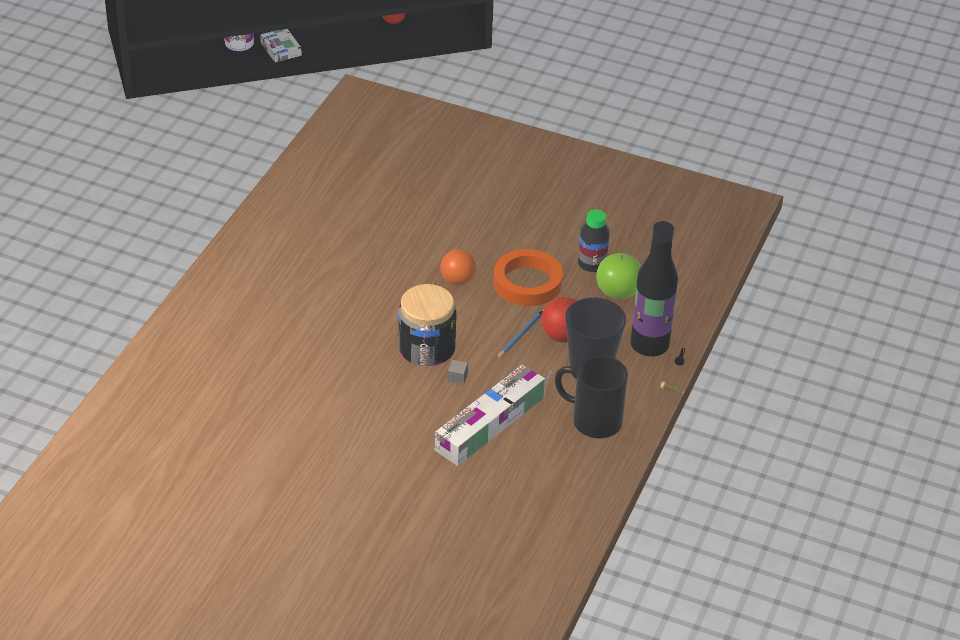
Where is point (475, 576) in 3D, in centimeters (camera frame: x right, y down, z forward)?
(-0.6, 34.9, 279.4)

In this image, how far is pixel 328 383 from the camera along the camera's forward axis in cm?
305.8

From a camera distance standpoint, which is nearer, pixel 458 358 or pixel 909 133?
pixel 458 358

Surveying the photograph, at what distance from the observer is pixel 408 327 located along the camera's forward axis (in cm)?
304.3

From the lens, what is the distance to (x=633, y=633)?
3.751m

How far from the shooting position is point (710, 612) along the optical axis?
149.31 inches

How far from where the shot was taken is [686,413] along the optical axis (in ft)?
13.679

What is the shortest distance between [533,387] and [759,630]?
992mm

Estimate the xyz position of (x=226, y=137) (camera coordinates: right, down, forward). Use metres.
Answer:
(-0.591, -0.426, 4.787)

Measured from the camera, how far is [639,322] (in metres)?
3.087

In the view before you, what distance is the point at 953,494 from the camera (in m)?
4.028

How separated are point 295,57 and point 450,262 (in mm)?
1931

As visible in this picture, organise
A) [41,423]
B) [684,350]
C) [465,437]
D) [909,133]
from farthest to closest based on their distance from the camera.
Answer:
[909,133], [41,423], [684,350], [465,437]

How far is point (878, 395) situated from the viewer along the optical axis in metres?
4.224

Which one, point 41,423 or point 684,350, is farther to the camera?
point 41,423

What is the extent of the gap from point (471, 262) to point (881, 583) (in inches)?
45.99

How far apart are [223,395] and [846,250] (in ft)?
6.407
